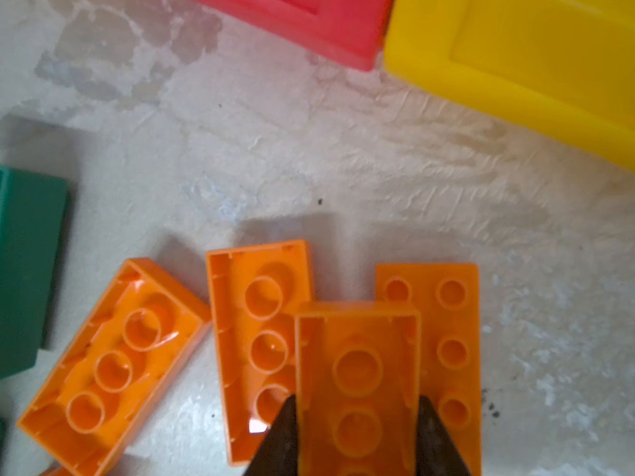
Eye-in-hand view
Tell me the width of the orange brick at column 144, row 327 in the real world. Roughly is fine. Looks like 3 cm.
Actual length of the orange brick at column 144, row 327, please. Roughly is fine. Best guess, 7 cm.
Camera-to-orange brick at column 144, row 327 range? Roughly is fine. Its depth is about 11 cm.
